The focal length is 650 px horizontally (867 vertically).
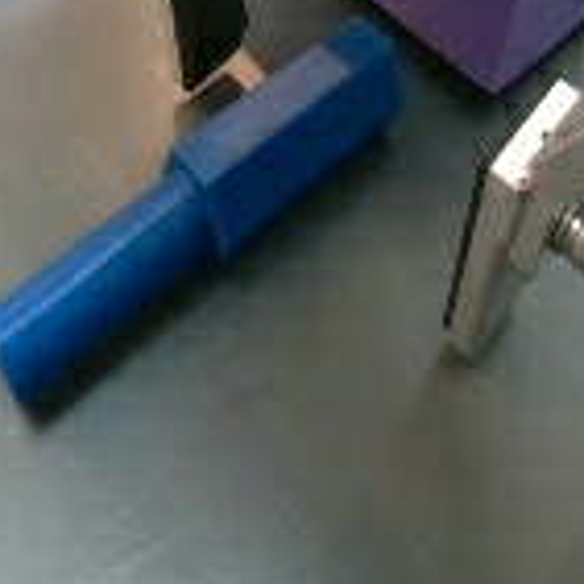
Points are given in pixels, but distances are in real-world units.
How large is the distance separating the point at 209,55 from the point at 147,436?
82 mm

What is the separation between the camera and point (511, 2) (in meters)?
0.149

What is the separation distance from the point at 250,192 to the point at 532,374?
2.54 inches

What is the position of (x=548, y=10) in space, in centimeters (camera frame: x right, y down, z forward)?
(6.4, -5.3, 16.1)

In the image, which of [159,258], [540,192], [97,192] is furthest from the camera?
[97,192]

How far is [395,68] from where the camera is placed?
153mm

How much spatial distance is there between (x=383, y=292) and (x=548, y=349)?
0.036 meters

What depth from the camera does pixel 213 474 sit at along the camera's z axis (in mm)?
120

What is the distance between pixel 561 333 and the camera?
0.137 metres

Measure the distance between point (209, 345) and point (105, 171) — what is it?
0.156 ft

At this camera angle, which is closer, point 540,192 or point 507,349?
point 540,192

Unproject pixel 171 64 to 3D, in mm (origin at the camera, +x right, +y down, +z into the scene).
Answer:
(-32, -45, 170)

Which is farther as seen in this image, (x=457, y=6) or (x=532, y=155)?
(x=457, y=6)

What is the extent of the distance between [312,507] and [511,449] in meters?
0.040

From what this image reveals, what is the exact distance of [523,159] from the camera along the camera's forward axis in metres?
0.110

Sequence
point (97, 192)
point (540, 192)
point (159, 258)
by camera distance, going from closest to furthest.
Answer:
point (540, 192) → point (159, 258) → point (97, 192)

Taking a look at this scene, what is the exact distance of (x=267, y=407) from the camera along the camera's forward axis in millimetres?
127

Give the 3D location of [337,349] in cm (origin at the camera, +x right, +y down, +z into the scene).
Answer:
(0.9, 0.9, 13.4)

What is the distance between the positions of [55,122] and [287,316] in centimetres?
7.5

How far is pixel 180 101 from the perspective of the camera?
170 millimetres

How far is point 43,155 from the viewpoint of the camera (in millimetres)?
159

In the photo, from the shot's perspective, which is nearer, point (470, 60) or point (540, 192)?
point (540, 192)

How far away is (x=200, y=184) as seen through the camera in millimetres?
129
